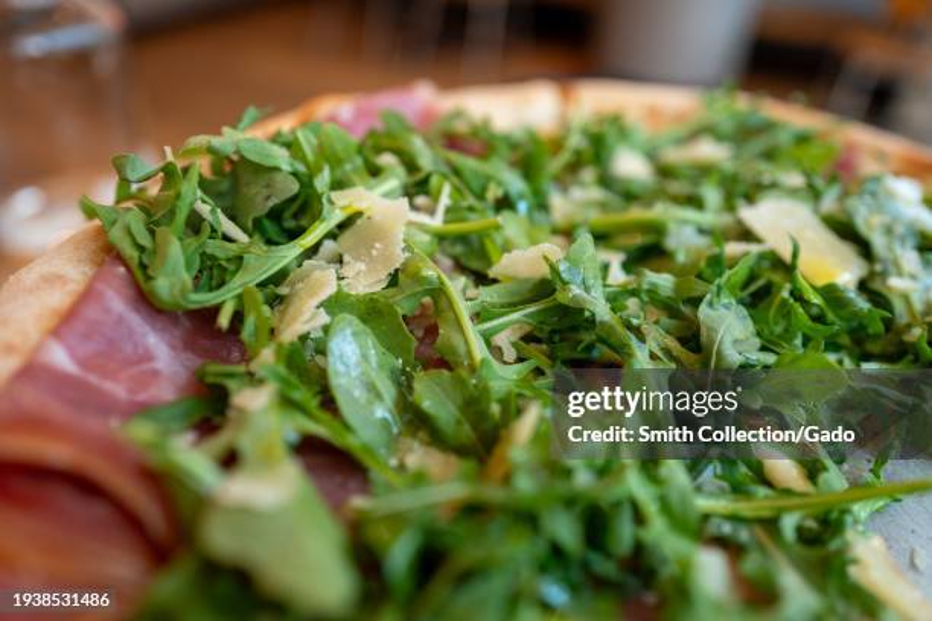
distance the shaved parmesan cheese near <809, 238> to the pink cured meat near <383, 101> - 17.3 cm
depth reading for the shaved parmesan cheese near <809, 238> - 41.5 cm
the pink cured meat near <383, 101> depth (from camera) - 49.1 cm
